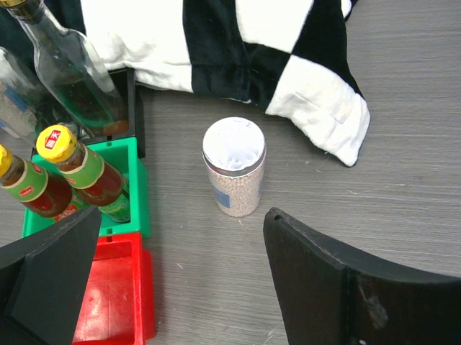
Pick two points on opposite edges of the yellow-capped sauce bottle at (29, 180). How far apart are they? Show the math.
True size ≈ 4.0 cm
Edges: (19, 200), (38, 165)
Apparent size = sqrt((38 - 19)^2 + (200 - 165)^2) = 40 px
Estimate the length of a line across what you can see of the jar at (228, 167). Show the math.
True size ≈ 5.3 cm
Edges: (207, 167), (263, 167)
Apparent size = 263 - 207 = 56 px
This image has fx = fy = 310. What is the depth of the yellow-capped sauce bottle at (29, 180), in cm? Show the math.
Depth = focal length * true size / apparent size = 310 * 4.0 / 40 = 31.0 cm
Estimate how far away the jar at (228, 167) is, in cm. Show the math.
Depth = focal length * true size / apparent size = 310 * 5.3 / 56 = 29.3 cm
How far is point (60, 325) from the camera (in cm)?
10.5
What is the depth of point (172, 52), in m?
0.378
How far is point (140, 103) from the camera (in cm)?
47.7
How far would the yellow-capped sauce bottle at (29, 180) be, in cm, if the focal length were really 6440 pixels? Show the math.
Depth = focal length * true size / apparent size = 6440 * 4.0 / 40 = 644.0 cm
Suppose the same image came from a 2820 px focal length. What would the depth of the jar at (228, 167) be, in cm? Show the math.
Depth = focal length * true size / apparent size = 2820 * 5.3 / 56 = 266.9 cm
